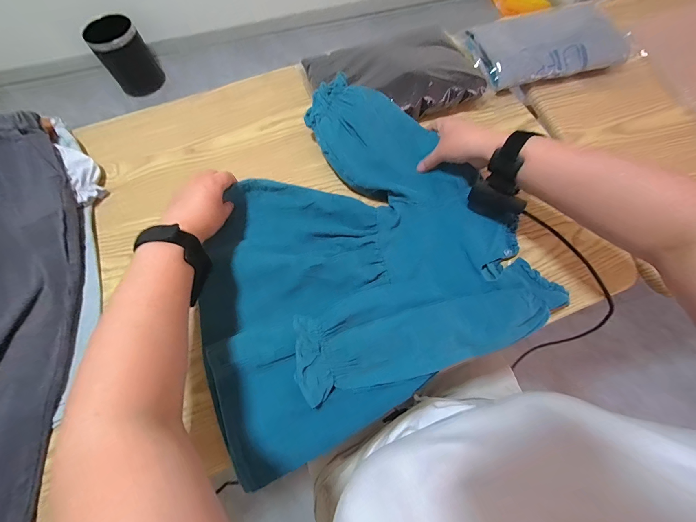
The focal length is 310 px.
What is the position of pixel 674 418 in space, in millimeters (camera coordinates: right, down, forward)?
(1037, 502, 977)

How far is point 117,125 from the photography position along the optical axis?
0.549 m

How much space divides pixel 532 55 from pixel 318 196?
43.9 cm

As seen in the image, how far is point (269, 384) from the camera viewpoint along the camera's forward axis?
1.178ft

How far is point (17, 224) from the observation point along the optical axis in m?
0.450

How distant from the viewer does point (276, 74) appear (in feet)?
1.879

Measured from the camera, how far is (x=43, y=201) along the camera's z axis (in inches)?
17.98

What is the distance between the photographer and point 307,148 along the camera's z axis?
1.680 ft

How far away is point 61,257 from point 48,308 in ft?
0.243

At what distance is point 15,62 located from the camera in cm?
168.1

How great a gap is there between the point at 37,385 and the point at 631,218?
0.662 m

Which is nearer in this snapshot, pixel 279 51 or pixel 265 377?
pixel 265 377

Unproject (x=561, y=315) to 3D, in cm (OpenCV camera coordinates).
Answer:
(28.2, 7.2, 40.6)

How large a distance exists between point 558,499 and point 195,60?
7.166 ft

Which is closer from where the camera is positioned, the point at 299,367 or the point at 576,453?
the point at 576,453

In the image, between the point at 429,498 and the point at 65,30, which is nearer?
the point at 429,498

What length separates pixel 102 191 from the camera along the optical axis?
0.480m

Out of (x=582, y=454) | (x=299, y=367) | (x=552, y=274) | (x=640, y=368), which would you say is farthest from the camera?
(x=640, y=368)

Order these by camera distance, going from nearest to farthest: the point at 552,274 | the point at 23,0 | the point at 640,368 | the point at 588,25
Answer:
the point at 552,274 → the point at 588,25 → the point at 640,368 → the point at 23,0

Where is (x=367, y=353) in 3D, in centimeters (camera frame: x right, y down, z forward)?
(2.2, 10.7, 35.7)

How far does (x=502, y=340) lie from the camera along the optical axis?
1.192 ft

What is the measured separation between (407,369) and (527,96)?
53.1 cm

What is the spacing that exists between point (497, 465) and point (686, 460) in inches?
4.18
